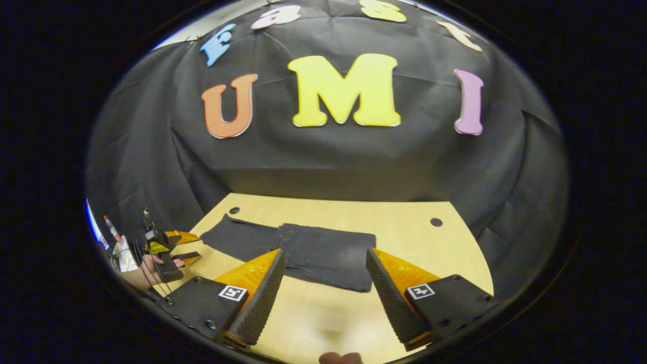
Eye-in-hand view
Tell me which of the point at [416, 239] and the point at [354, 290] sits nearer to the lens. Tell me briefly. Should be the point at [354, 290].
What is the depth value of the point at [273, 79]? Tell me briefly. Roughly 41.5 centimetres from the viewpoint.
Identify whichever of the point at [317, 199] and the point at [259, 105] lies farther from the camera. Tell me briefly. My answer is the point at [317, 199].
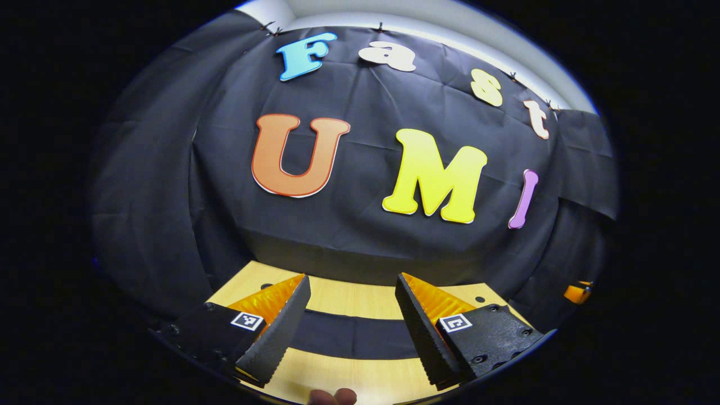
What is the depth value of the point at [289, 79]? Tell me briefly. Roughly 46.6 centimetres from the viewpoint.
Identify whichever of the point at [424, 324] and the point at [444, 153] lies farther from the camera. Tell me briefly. My answer is the point at [444, 153].
